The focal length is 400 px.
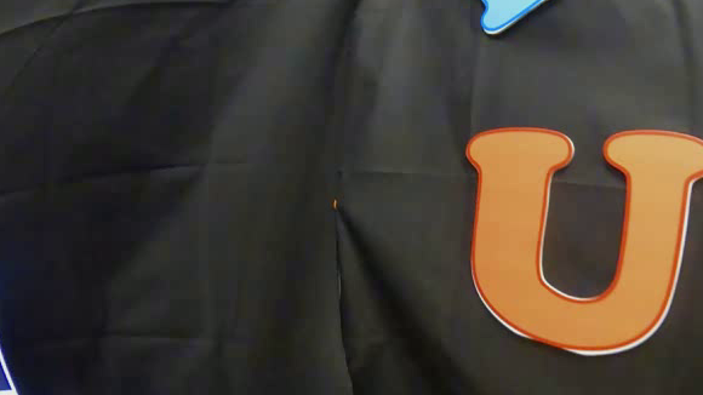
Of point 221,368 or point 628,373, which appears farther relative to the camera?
point 221,368

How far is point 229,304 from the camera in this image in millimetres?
657

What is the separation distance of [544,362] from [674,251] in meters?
0.222

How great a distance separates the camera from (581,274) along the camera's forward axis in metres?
0.367

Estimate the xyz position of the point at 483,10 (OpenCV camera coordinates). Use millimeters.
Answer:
(181, -353, 533)

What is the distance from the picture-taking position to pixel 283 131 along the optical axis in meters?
0.668

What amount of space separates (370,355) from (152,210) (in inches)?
19.64

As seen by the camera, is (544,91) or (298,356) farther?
(298,356)

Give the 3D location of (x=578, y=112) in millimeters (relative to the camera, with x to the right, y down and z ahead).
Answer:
(256, -130, 395)

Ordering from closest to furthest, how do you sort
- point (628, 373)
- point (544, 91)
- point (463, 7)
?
point (628, 373), point (544, 91), point (463, 7)

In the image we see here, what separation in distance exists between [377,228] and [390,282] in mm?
101

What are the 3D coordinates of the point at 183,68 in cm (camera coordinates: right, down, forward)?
(-31.0, -27.6, 62.3)

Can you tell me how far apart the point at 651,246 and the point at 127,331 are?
2.747ft

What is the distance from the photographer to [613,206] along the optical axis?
1.140ft

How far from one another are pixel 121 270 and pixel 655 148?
82.2 cm

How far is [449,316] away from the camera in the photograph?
50.8 centimetres

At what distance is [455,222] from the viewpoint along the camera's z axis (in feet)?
1.699

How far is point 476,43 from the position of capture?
532mm

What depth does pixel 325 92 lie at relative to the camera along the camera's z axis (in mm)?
679

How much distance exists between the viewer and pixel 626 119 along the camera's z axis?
0.346m

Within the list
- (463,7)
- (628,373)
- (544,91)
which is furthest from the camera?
(463,7)

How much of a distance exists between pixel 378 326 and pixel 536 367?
1.016 feet
